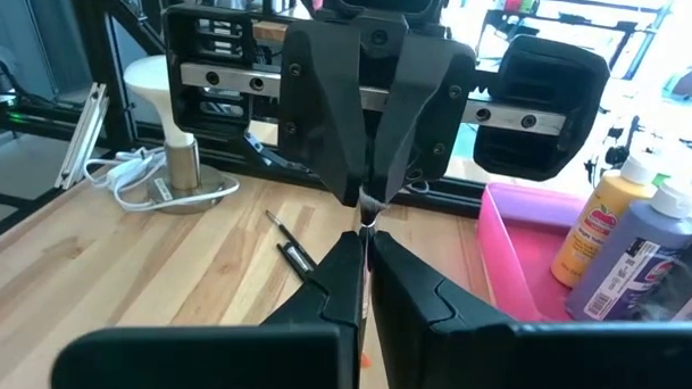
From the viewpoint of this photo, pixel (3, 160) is 199.3 centimetres away.
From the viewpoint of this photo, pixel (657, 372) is 3.8 centimetres away.
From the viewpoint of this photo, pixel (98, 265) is 37.8 centimetres away.
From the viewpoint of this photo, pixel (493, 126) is 17.4 centimetres away.
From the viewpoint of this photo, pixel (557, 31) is 337.2 centimetres away.
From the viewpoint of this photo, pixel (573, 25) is 332.7 centimetres away.
